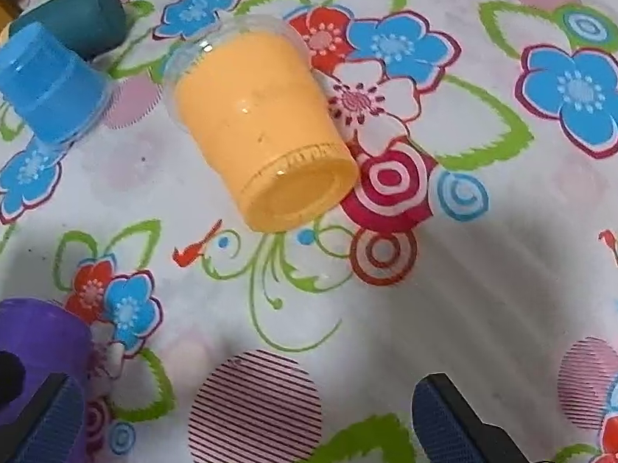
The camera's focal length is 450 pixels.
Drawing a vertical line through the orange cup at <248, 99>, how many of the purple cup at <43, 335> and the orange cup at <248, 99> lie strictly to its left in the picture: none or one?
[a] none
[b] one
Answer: b
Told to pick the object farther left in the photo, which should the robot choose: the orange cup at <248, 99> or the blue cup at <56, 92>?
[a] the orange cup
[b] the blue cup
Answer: b
